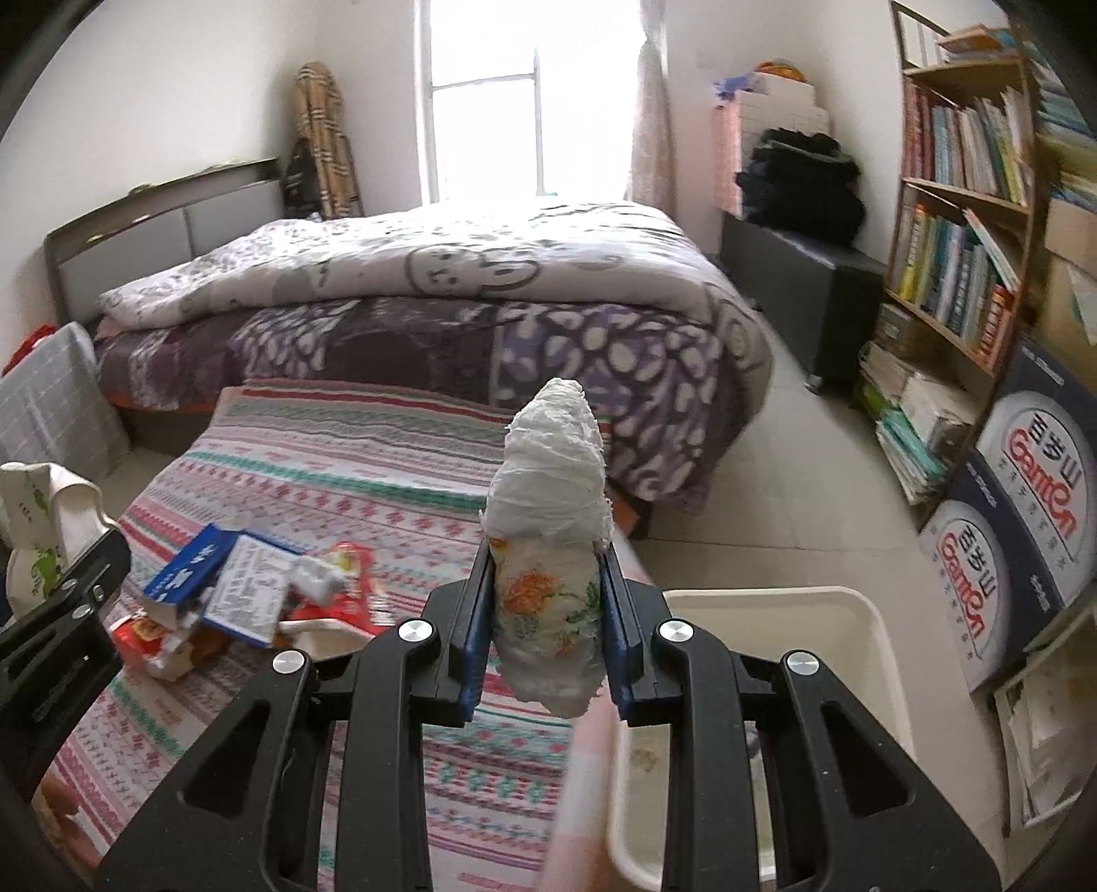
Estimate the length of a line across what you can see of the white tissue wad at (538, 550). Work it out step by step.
True size ≈ 2.8 cm
Opposite edges: (493, 555), (606, 543)
Size in pixels = √((606 − 493)² + (555 − 543)²) = 114 px
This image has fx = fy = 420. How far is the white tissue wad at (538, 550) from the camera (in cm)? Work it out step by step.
Depth = focal length × true size ÷ size in pixels = 420 × 2.8 ÷ 114 = 10.3 cm
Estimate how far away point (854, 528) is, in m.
0.66
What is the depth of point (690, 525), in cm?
70.4
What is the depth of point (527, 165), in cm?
215.5
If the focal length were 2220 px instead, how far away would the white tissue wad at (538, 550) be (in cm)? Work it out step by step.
Depth = focal length × true size ÷ size in pixels = 2220 × 2.8 ÷ 114 = 54.5 cm
